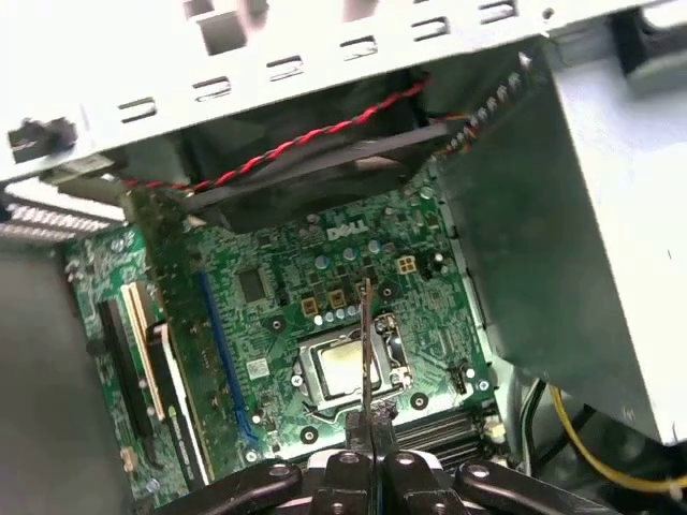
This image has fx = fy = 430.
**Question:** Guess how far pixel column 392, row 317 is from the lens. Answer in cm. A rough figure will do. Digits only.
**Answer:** 27

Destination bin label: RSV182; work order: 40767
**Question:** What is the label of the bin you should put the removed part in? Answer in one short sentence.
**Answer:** The part should go in the bin labelled RSV182.

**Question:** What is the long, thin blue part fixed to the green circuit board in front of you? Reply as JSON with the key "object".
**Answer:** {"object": "expansion card slot"}

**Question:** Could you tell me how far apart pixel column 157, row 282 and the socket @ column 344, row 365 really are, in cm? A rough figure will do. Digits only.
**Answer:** 13

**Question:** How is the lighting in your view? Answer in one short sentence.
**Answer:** The metal case edges are brightly lit and washed out, while the inside of the case is darker.

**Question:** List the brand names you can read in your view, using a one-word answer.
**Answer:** Dell

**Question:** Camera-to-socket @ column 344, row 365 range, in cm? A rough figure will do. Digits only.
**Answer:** 27

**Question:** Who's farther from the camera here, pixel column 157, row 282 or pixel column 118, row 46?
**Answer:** pixel column 118, row 46

